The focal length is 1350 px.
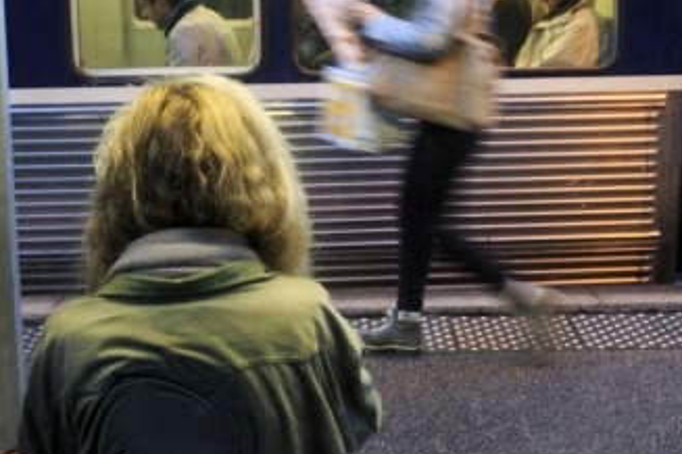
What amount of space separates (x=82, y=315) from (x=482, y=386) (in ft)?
8.99

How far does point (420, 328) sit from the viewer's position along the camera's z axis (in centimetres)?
495

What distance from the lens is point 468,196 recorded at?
501 cm

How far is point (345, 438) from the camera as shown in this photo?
7.11 feet

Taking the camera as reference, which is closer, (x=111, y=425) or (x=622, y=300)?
(x=111, y=425)

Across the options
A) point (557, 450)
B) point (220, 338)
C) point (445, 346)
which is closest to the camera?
point (220, 338)

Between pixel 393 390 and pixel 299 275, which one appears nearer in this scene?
pixel 299 275

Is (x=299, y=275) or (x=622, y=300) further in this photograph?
(x=622, y=300)

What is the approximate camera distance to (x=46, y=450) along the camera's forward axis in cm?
212

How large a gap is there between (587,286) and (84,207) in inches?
75.0

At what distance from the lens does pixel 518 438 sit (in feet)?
13.9

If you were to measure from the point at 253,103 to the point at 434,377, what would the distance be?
2568 mm

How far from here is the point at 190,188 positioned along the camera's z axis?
215 centimetres

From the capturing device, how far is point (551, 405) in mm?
4478

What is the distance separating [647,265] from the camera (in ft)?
16.8

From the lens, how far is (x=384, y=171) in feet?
16.4

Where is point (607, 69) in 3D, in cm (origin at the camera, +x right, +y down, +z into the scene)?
(101, -59, 508)

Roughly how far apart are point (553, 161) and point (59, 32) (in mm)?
1885

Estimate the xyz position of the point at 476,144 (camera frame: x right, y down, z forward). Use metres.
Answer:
(0.48, -0.29, 4.77)

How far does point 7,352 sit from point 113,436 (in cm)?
148

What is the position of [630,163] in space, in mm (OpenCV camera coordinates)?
(1091, -239, 5060)

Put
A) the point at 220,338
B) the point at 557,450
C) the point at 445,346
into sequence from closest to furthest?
the point at 220,338 → the point at 557,450 → the point at 445,346

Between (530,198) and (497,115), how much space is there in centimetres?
34
